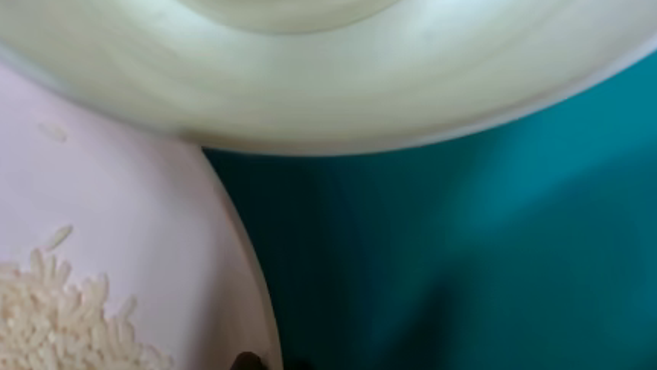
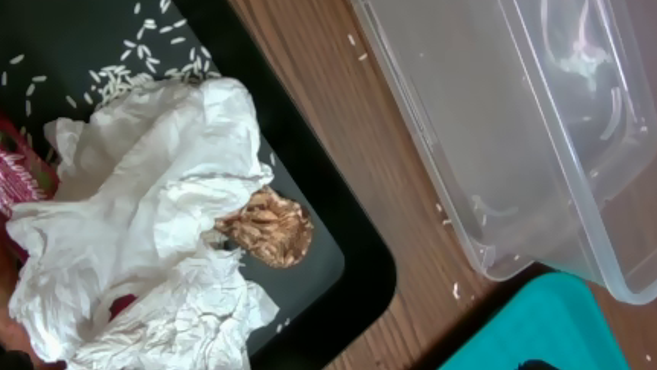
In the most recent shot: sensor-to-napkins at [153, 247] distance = 9 inches
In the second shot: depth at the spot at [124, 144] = 8 inches
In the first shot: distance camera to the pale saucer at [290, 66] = 4 inches
